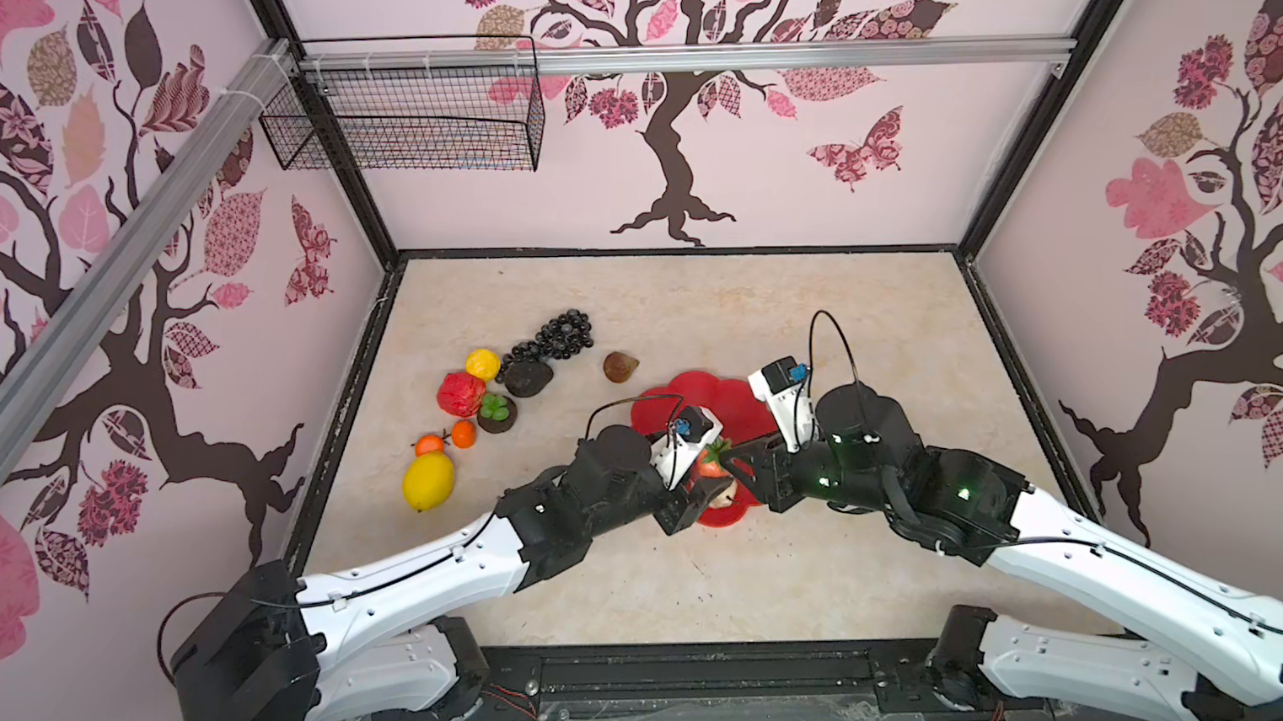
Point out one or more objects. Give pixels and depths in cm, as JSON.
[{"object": "brown green fig", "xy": [617, 366], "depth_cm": 101.6}, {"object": "dark grape bunch", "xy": [569, 334], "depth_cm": 105.8}, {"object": "black wire basket", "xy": [328, 120], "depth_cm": 100.2}, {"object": "dark avocado", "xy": [525, 379], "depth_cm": 98.5}, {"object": "small yellow fruit", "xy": [484, 363], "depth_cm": 101.1}]
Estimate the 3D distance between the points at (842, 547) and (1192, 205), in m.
0.630
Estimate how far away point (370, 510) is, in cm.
90.3
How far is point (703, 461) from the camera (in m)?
0.722
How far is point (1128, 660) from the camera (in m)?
0.530
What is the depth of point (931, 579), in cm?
83.8
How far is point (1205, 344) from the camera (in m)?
0.752
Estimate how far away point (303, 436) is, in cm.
98.1
